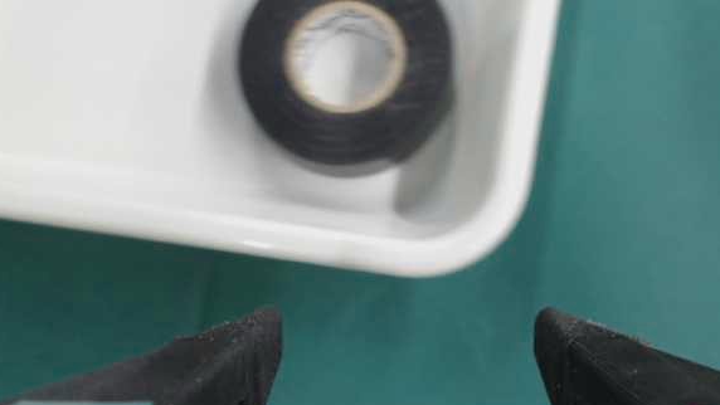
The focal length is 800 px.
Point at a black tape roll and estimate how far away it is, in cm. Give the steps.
Pixel: (390, 128)
Endpoints: (242, 82), (450, 82)
Span in pixels = 450 − 242 = 208 px
True span ≈ 6.7 cm
Distance = focal length × true span / span in pixels = 800 × 6.7 / 208 = 25.8 cm
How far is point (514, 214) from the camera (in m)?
0.231
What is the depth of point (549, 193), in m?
0.269
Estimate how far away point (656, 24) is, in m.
0.272
